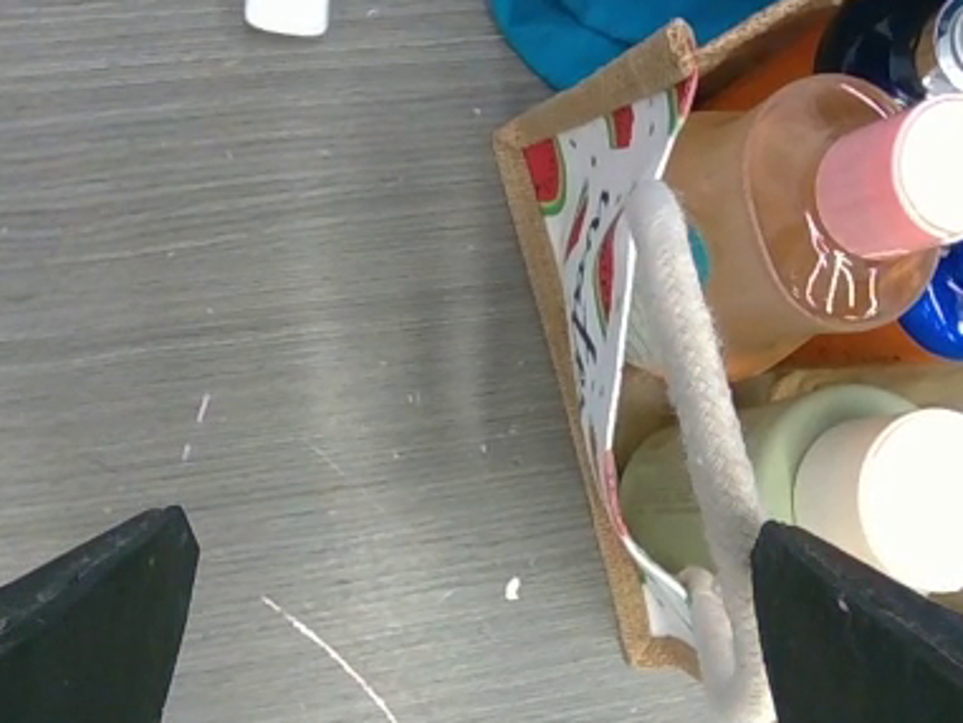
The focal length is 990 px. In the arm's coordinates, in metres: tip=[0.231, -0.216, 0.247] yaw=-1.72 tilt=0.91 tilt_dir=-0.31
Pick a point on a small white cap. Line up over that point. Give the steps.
Small white cap: at (916, 491)
Going straight down, the gripper lands at: (352, 476)
Offset right in the image ~ 0.128 m
Offset up in the image ~ 0.002 m
Image right, in the arm's axes = (cos(yaw), sin(yaw)) = (cos(-1.72), sin(-1.72)) = (-0.149, -0.989)
Image up, in the arm's axes = (-sin(yaw), cos(yaw)) = (0.989, -0.149)
Move = offset right * image right + offset up * image up = 0.128 * (-0.149, -0.989) + 0.002 * (0.989, -0.149) = (-0.017, -0.127) m
Goal = tip + move = (0.231, -0.216) + (-0.017, -0.127) = (0.214, -0.343) m
Distance to move = sqrt((-0.017)**2 + (-0.127)**2) = 0.128 m
Lined up before moving (within 0.02 m)? 0.128 >= 0.02, so no
